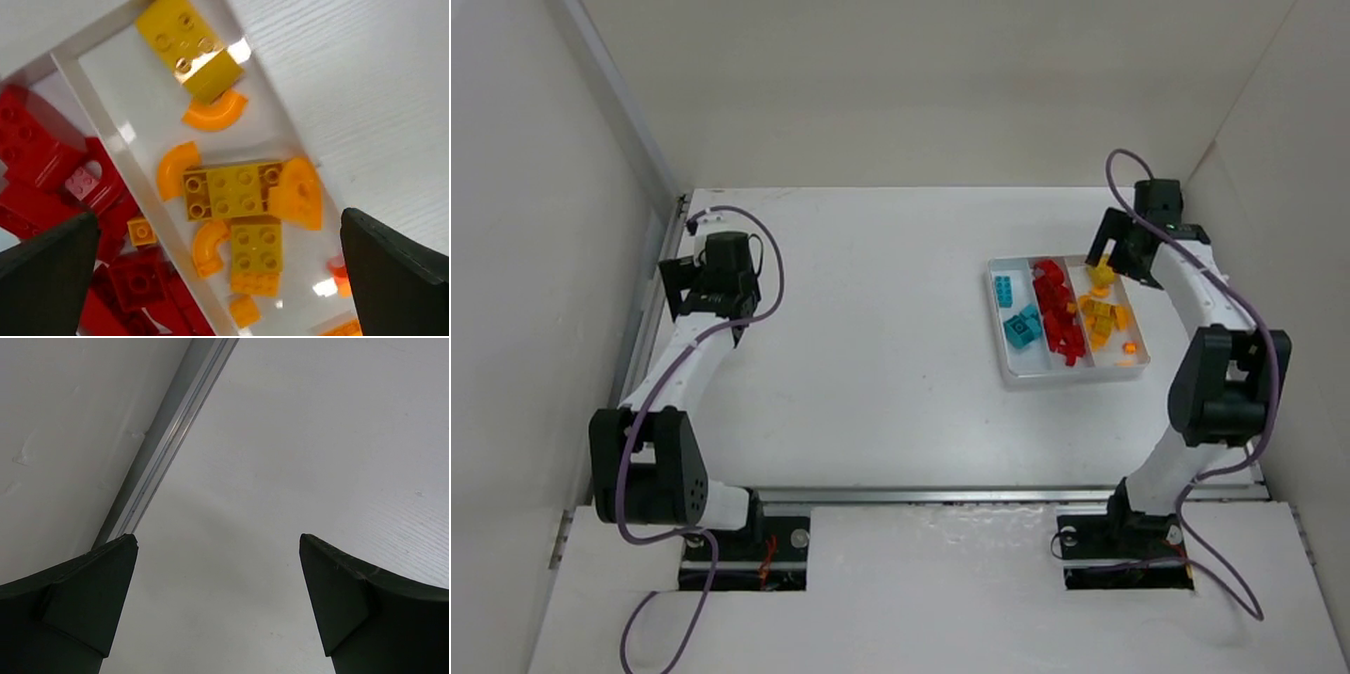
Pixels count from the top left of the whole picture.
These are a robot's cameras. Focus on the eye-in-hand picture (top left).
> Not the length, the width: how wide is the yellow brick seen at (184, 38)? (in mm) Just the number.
31
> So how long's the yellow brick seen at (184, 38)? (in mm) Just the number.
63
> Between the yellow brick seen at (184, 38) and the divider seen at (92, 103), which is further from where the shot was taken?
divider
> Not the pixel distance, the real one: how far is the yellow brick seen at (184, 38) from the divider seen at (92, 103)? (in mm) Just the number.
76
